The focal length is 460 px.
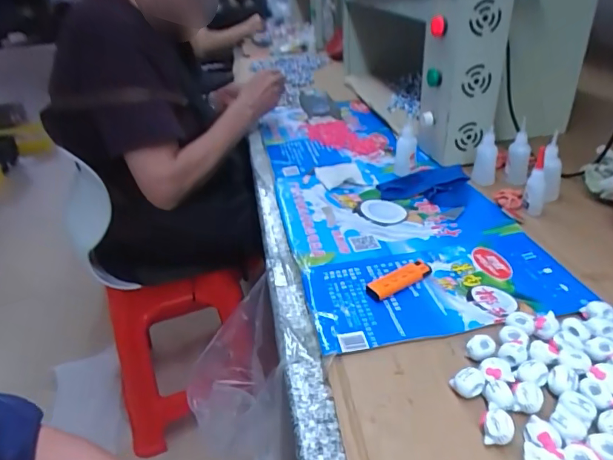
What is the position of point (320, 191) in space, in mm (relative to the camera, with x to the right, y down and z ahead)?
(22, -60, 714)

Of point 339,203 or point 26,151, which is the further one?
point 26,151

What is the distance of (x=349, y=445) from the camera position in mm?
365

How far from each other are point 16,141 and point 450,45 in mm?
2491

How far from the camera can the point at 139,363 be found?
1045 mm

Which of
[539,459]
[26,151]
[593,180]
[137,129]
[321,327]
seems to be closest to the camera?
[539,459]

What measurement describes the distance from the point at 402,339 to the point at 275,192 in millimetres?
371

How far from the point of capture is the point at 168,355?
59.52 inches

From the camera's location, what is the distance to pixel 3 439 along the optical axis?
0.961 feet

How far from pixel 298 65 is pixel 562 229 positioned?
973 mm

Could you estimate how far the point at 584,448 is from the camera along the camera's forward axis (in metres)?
0.327

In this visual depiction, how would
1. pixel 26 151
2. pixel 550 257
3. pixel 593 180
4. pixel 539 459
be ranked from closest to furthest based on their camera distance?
pixel 539 459 < pixel 550 257 < pixel 593 180 < pixel 26 151

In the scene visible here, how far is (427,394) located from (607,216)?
39.3 cm

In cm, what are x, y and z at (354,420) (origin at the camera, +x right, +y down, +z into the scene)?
(4.0, 15.7, 37.9)

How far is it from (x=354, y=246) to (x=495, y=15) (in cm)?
39.7

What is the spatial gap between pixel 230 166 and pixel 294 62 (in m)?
0.553

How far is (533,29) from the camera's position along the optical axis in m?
0.677

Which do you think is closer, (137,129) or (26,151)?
(137,129)

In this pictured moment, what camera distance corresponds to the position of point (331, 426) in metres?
0.383

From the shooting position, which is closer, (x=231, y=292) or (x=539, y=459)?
(x=539, y=459)

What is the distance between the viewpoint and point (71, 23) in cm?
81.9

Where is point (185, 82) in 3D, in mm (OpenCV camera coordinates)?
(-247, -303, 944)

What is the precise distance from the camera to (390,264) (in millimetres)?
548
